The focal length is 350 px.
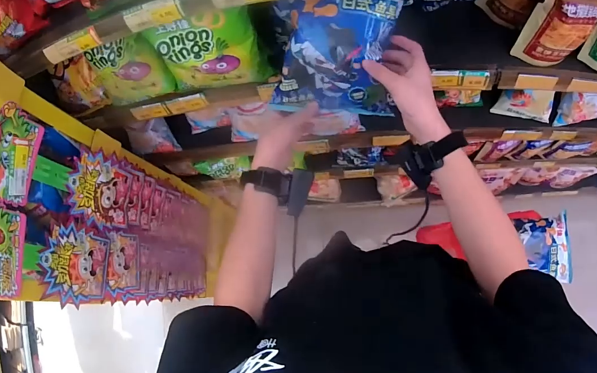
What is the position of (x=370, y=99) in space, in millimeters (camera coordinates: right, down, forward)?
(103, -127, 487)

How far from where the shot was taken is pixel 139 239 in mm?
699

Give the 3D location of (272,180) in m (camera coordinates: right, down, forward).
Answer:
(-0.036, -0.008, 0.490)

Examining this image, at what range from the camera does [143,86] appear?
55.5 centimetres

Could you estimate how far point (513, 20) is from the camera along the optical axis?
492 mm

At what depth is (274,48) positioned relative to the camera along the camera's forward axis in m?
0.592

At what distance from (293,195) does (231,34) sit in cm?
24.7

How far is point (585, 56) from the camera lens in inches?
17.85

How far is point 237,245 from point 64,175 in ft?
1.191

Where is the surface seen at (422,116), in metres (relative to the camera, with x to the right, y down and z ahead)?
(0.156, -0.090, 0.414)

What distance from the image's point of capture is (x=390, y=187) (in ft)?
4.134

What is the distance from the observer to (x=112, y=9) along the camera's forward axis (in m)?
0.368

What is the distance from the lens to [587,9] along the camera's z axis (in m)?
0.338

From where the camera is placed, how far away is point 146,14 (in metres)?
0.375
